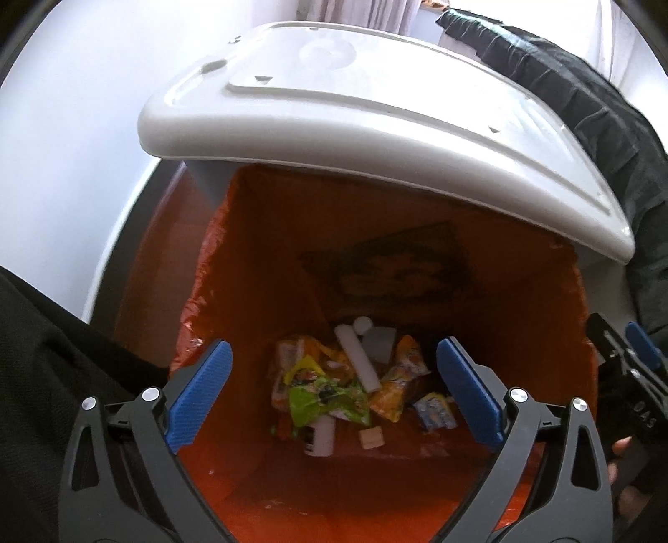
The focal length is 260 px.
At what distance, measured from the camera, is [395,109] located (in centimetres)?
17.1

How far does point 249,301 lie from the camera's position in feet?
0.688

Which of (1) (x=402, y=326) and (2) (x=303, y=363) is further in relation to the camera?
(1) (x=402, y=326)

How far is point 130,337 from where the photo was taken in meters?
0.382

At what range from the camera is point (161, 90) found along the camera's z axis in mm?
149

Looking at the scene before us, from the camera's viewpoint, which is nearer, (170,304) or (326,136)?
(326,136)

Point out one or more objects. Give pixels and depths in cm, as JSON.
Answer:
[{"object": "orange bag", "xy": [258, 259], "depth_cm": 21.8}, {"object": "blue packet", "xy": [436, 412], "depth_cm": 35.1}, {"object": "green wrapper", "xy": [325, 397], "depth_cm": 31.7}, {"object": "white tube", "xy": [359, 359], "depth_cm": 36.9}]

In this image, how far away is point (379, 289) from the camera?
1.033 ft

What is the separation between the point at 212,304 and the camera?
0.148m

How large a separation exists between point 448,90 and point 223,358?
0.333 m

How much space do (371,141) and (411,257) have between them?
0.455ft

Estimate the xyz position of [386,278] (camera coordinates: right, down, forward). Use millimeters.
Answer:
(59, 8, 293)

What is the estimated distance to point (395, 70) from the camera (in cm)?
22.6

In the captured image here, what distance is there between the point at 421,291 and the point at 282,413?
27.1 cm

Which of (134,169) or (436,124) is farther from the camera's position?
(134,169)

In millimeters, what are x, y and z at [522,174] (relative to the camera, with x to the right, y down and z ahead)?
(149, -78, 154)

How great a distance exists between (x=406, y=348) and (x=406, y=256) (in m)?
0.210

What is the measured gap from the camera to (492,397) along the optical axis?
0.065m
